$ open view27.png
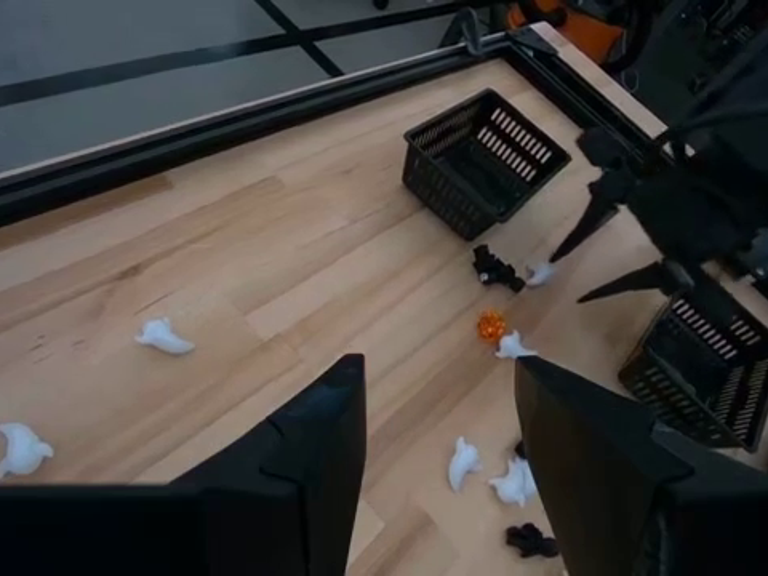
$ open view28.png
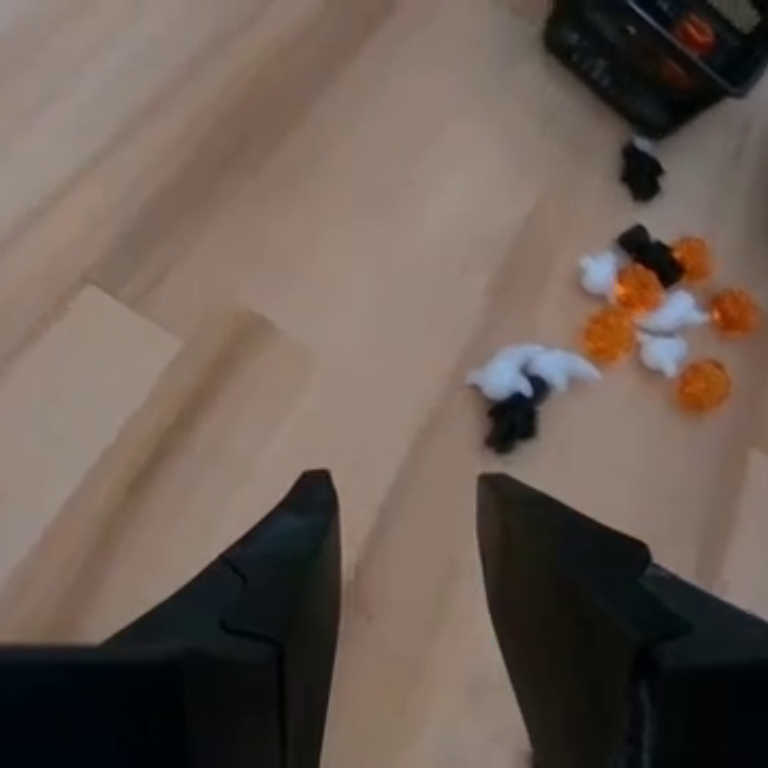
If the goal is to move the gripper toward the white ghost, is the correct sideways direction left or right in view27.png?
left
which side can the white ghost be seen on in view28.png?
right
